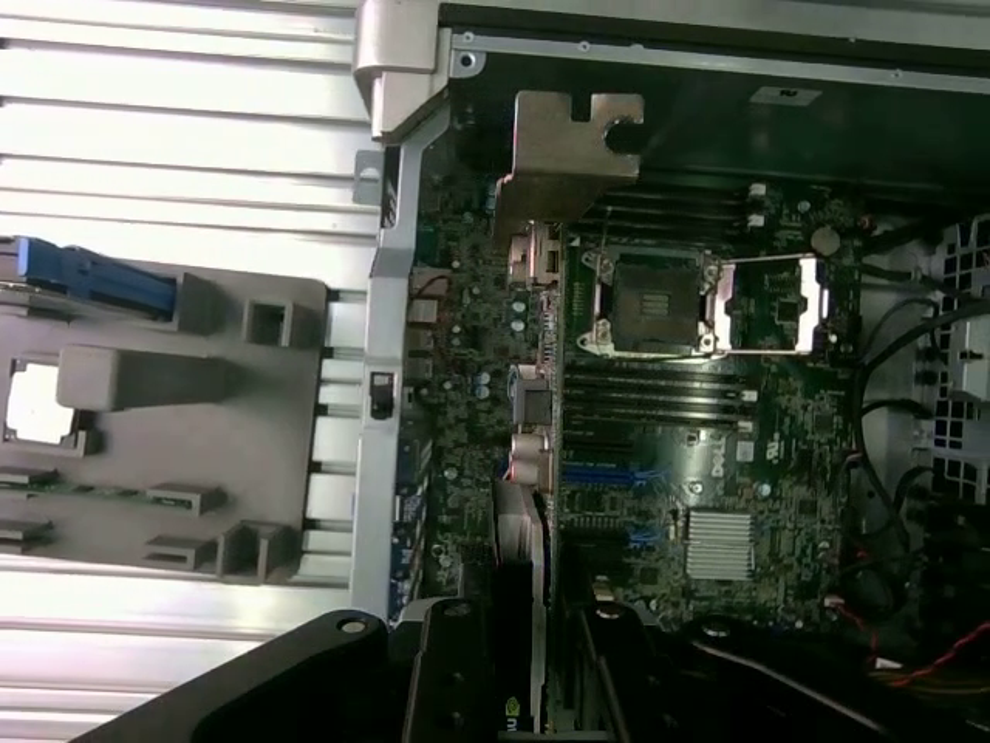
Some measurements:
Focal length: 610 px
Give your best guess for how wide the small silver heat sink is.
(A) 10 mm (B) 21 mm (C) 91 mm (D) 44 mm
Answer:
D
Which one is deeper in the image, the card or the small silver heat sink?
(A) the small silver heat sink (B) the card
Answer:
A
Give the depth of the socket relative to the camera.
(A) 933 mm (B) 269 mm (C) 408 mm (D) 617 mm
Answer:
C
